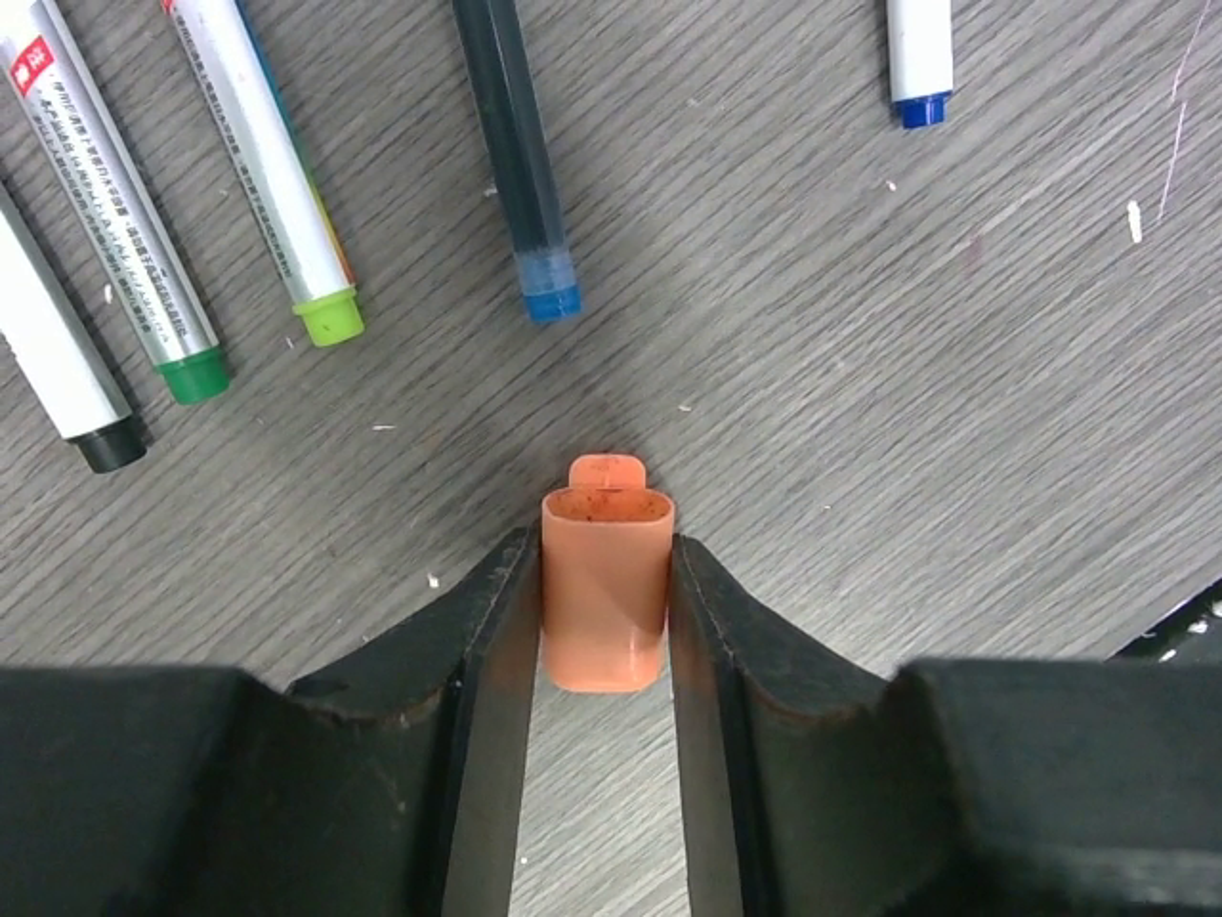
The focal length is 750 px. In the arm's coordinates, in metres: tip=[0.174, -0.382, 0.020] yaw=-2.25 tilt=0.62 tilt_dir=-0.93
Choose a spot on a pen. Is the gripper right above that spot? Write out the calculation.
Pen: at (44, 65)
Where the gripper would land: (600, 546)
Offset right in the image ≈ -0.082 m
Offset up in the image ≈ 0.082 m
Image right, in the arm's axes = (cos(yaw), sin(yaw)) = (cos(-2.25), sin(-2.25)) = (-0.628, -0.778)
Image up, in the arm's axes = (-sin(yaw), cos(yaw)) = (0.778, -0.628)
Move = offset right · image right + offset up · image up = -0.082 · (-0.628, -0.778) + 0.082 · (0.778, -0.628) = (0.115, 0.012) m
New position = tip + move = (0.174, -0.382) + (0.115, 0.012) = (0.289, -0.370) m
Length of the move = √(0.115² + 0.012²) = 0.116 m
Lined up (within 0.02 m)? 0.116 ≥ 0.02, so no
